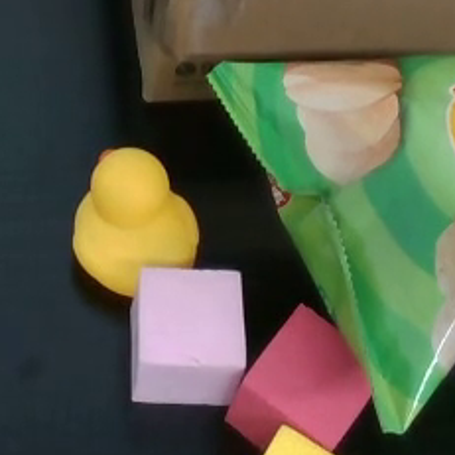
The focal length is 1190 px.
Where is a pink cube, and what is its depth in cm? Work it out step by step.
Pixel: (186, 310)
Edge pixels: (189, 270), (189, 402)
Apparent size = 402 - 270 = 132 px
Real size ~ 4.5 cm
Distance from the camera = focal length * real size / apparent size = 1190 * 4.5 / 132 = 40.6 cm
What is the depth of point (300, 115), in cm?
40.5
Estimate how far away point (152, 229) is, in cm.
43.9
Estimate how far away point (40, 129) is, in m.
0.489
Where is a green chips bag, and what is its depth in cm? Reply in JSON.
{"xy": [448, 182], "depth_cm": 38.4}
